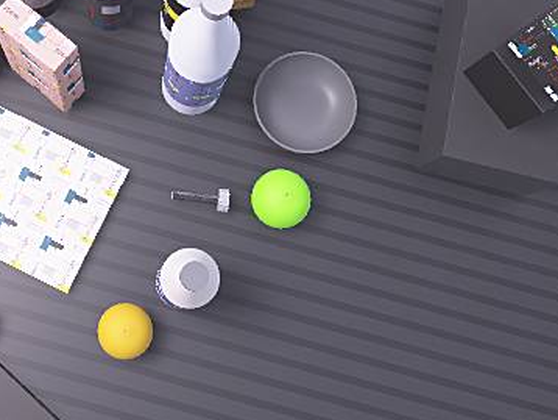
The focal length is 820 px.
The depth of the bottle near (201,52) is 84 cm.
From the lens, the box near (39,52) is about 84 cm away.
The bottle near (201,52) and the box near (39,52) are 17 cm apart.
